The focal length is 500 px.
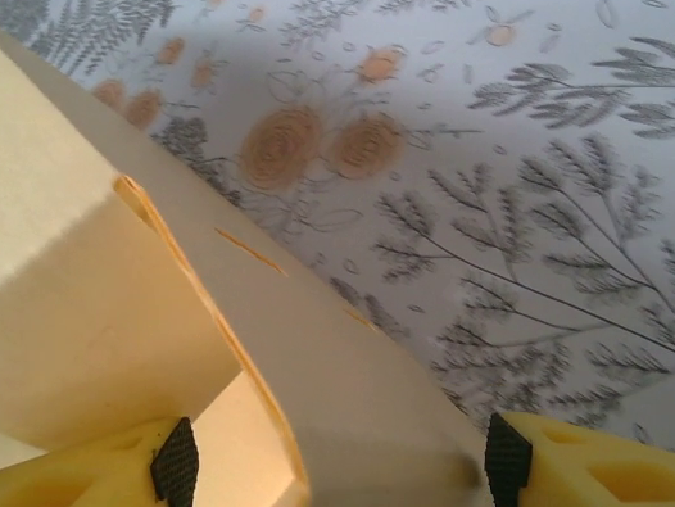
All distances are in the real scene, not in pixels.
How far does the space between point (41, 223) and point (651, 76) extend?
17.0 centimetres

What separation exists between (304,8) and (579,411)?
0.210 meters

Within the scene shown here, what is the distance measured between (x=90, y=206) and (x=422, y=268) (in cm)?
11.6

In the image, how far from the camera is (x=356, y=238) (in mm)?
182

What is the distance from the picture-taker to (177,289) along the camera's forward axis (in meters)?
0.080

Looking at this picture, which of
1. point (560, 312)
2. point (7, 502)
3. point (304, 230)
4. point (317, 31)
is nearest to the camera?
point (7, 502)

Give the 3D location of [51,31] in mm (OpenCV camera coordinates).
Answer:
(-211, -164, 363)

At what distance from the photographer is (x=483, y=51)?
0.185 meters

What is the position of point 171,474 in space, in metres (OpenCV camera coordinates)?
(-0.027, 0.036, 0.083)

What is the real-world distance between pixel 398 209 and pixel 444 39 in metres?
0.074

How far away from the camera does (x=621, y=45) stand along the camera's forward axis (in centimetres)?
16.1

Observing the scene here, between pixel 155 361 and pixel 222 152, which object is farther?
pixel 222 152

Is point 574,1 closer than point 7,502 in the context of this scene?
No

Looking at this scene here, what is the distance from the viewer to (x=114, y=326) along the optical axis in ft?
0.255

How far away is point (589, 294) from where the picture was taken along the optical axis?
0.140 m

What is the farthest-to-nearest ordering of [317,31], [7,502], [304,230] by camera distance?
[317,31], [304,230], [7,502]

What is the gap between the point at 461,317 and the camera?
15.5 cm

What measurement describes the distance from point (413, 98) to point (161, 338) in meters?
0.144

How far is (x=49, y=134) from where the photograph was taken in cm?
8.1

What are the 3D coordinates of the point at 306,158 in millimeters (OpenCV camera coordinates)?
(-13, -39, 207)

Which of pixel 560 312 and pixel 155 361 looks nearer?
pixel 155 361

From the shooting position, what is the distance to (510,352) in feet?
0.475

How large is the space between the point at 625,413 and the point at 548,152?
8.1 centimetres
